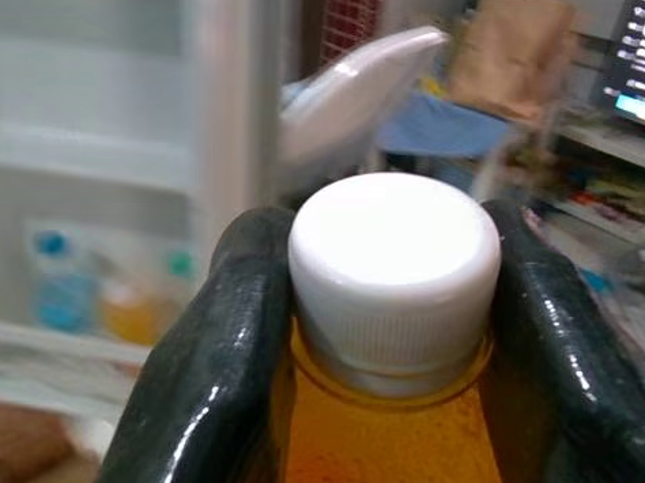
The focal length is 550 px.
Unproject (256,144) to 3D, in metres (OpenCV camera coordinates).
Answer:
(-0.069, -0.101, 0.569)

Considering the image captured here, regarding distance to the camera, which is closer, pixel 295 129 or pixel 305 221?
pixel 305 221

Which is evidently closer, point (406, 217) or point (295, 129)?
point (406, 217)

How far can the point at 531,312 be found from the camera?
2.61 inches

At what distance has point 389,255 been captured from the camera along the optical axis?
69 millimetres

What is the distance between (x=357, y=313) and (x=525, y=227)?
0.031 metres

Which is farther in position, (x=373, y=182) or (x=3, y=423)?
(x=3, y=423)

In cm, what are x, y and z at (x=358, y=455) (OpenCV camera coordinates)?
(0.5, 3.1, 8.3)

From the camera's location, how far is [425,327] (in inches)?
2.62

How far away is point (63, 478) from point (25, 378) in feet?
0.814

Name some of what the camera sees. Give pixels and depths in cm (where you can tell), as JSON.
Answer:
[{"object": "bottle", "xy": [393, 426]}, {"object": "white cap", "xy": [393, 261], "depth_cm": 6.8}]

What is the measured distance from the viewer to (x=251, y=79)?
0.522m

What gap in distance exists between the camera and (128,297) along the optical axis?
65.7cm

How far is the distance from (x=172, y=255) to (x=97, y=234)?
10.3 cm

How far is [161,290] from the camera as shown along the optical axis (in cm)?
67.3

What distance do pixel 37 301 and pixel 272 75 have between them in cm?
47.0

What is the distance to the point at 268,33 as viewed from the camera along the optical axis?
512 mm

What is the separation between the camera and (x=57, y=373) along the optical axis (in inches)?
28.13
